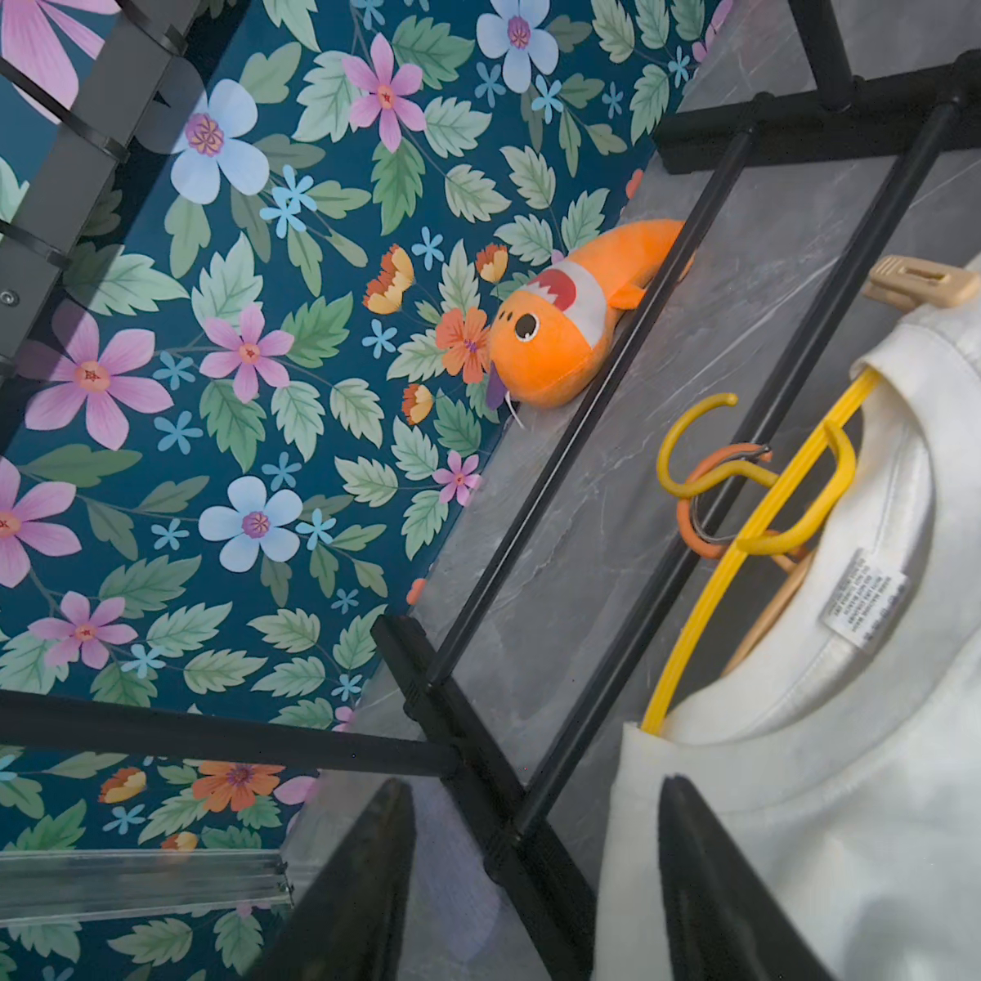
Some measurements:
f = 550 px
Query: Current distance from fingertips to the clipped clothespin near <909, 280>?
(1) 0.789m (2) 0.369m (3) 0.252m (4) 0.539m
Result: (3)
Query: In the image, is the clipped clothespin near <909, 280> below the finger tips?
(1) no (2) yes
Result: (1)
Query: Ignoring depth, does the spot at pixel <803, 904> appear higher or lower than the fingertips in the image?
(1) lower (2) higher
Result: (1)
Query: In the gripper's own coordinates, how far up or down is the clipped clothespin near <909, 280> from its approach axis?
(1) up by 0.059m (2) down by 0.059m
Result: (1)
